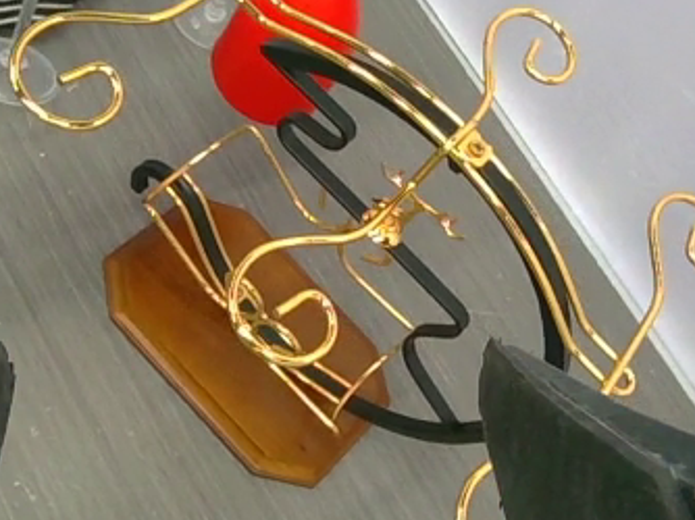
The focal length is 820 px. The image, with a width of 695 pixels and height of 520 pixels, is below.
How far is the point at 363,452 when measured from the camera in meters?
0.593

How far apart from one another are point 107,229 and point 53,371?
0.375 ft

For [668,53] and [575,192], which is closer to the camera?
[668,53]

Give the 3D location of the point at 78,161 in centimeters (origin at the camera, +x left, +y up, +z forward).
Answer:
(20.3, 7.4, 59.6)

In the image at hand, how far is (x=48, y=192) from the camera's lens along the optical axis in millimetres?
576

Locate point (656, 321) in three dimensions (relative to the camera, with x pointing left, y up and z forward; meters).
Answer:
(-0.272, -0.055, 0.760)

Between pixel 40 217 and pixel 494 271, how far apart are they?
0.375 metres

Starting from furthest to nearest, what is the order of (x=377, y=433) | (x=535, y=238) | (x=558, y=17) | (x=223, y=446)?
(x=558, y=17) > (x=377, y=433) > (x=223, y=446) > (x=535, y=238)

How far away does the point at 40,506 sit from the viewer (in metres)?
0.487

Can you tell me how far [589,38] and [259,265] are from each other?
0.353m

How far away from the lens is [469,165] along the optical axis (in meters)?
0.350

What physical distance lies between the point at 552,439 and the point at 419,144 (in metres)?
0.637

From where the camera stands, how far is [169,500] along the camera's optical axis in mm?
522

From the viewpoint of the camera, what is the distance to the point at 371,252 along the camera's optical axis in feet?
2.198

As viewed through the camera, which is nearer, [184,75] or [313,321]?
[313,321]

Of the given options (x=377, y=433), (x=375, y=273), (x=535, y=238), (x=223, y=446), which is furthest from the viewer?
(x=375, y=273)

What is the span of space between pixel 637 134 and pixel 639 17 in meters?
0.096

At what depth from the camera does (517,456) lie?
13.3 cm

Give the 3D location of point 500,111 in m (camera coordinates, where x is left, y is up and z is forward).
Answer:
(-0.144, 0.142, 0.803)

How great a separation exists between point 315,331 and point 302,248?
0.246 feet

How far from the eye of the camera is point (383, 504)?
58.3cm

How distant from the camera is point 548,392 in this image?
12.1 cm

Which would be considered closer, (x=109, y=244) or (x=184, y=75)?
(x=109, y=244)
